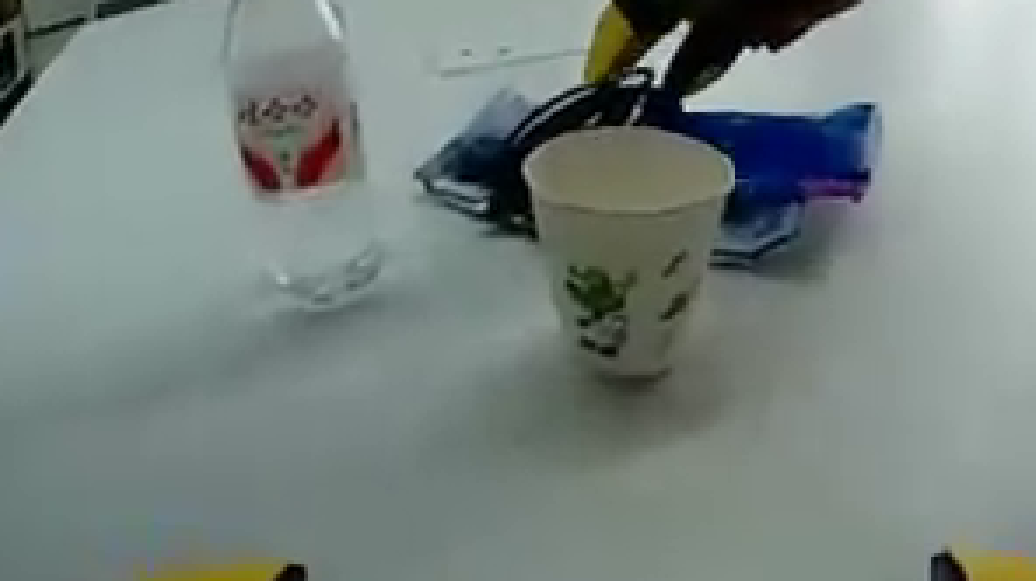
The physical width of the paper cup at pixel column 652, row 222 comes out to 60mm.
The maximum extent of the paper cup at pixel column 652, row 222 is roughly 91mm.
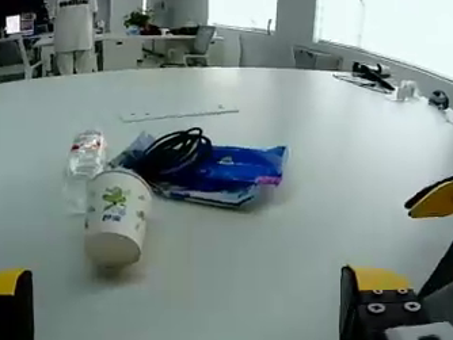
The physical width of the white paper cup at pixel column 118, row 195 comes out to 55mm.
